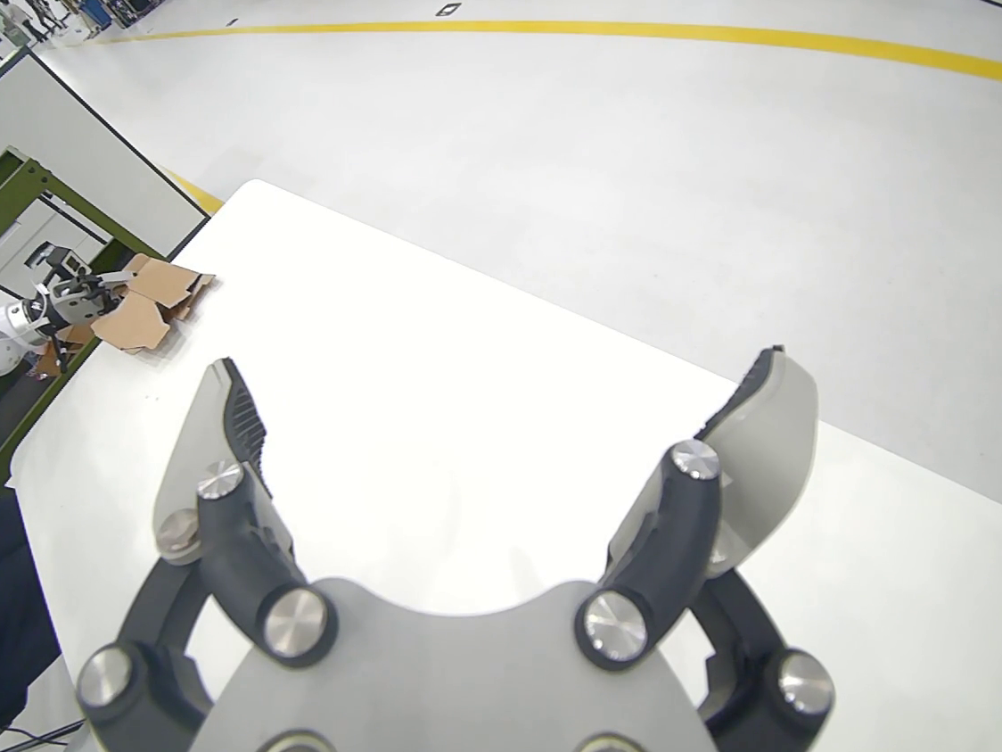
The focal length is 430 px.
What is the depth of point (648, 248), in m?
1.130
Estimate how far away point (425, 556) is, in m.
0.340
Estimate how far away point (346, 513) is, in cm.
38.1
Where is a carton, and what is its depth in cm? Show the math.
Position in the image: (146, 308)
Opposite edges: (123, 351), (174, 265)
Size in the image = √((174 − 123)² + (351 − 265)²) = 100 px
True size ≈ 14.0 cm
Distance from the camera = focal length × true size ÷ size in the image = 430 × 14.0 ÷ 100 = 60.2 cm
